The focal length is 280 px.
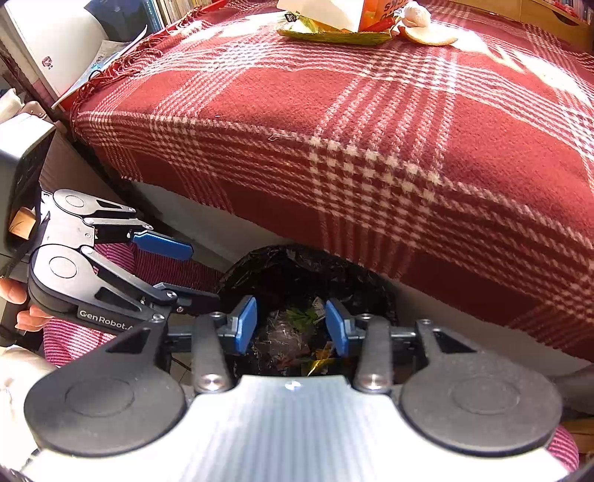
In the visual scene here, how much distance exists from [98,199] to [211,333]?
195 millimetres

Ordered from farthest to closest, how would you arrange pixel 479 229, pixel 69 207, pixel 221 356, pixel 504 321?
pixel 504 321 → pixel 69 207 → pixel 479 229 → pixel 221 356

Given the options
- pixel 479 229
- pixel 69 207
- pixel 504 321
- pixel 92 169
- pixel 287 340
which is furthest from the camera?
pixel 92 169

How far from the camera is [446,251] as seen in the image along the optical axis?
0.17 metres

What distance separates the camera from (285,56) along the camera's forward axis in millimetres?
251

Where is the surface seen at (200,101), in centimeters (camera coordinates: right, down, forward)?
(-9.3, -13.4, 23.9)

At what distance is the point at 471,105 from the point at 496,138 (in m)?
0.04

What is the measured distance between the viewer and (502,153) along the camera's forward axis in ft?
0.43

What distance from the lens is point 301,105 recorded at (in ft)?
0.63

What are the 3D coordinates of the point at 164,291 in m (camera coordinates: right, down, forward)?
(-0.083, 0.035, 0.162)

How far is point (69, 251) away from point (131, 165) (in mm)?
316

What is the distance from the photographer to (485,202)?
0.13 metres

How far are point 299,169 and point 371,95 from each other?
0.08 meters

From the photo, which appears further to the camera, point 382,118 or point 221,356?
point 382,118

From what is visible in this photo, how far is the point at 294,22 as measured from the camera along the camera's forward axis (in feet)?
0.93

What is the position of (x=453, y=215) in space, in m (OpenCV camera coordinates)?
(0.094, -0.012, 0.143)

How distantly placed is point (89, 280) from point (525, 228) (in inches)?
9.75

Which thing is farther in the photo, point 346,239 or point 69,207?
point 346,239

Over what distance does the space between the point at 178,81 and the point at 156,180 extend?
0.16m

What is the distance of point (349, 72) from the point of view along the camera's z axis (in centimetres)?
21.0

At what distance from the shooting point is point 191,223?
29.66 inches

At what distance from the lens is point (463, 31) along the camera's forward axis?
246 mm
